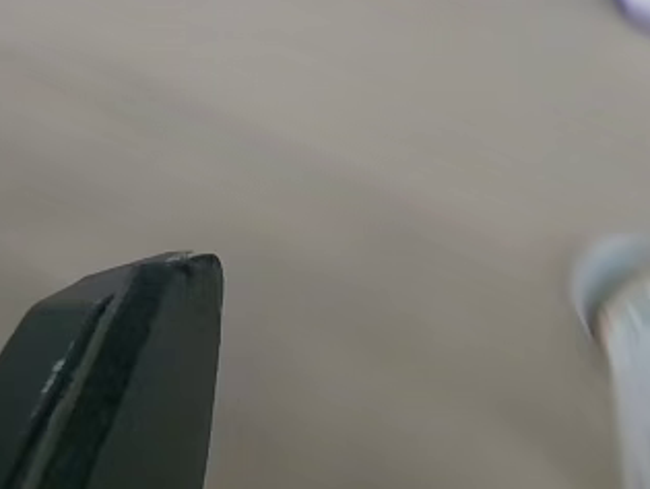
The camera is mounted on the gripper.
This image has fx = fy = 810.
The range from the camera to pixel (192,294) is 90 millimetres.
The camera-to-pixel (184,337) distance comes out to 86 millimetres.
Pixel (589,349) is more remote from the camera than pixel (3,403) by 124 millimetres.
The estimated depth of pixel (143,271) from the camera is 83 millimetres.
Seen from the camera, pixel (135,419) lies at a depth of 71 millimetres.
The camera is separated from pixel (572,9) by 336 millimetres.
